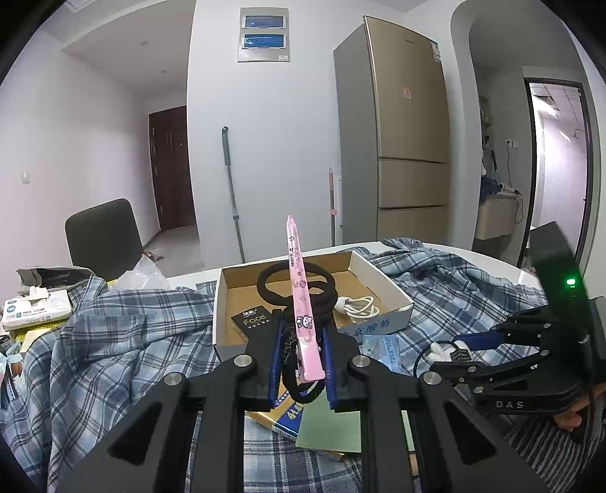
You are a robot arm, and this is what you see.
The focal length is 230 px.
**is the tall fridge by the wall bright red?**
no, the fridge is a gold or beige color with grey sides.

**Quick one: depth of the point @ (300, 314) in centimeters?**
10.3

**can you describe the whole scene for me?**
a black gripper is holding a pink strip-like item over a table covered with a rumpled blue plaid cloth, where an open box holds a black coiled cable and a white cord. another black device with a green light is on the right, with part of a person's hand near it. behind the table there's a dark chair, a tall fridge, white walls and a couple of doorways.

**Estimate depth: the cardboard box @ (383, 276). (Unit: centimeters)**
33.6

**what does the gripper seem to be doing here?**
picking up or placing a pink item at the open box

